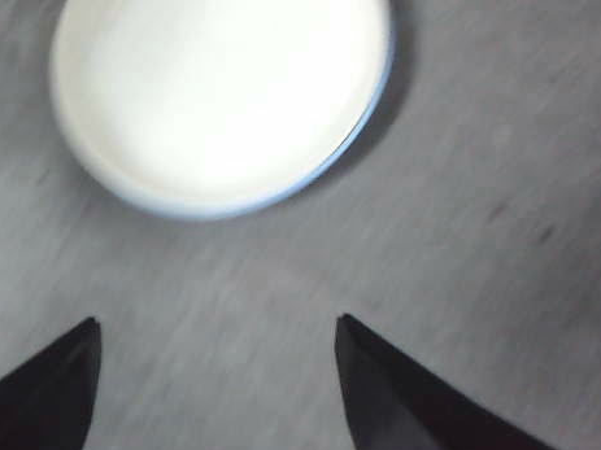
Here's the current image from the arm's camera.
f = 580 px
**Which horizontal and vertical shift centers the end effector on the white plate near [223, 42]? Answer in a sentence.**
The horizontal and vertical correction to target the white plate is 5 millimeters right and 29 millimeters up.

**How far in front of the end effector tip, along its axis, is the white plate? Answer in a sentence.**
Moving straight along its axis, the tool tip reaches the level of the white plate after 275 millimeters.

